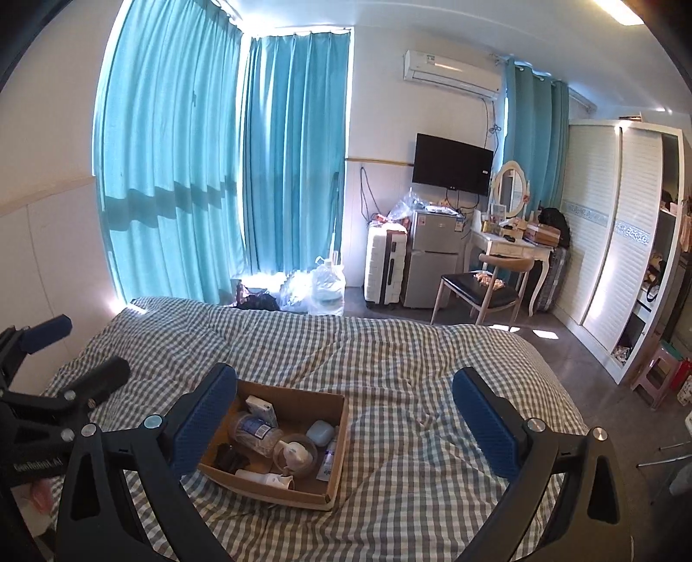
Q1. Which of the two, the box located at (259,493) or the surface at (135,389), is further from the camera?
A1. the surface at (135,389)

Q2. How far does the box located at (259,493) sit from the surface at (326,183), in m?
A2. 2.320 m

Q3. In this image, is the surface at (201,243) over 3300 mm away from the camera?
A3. no

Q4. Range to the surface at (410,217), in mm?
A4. 2000 mm

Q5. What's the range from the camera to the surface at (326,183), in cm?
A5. 224.2 cm

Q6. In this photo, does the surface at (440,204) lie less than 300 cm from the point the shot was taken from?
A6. yes

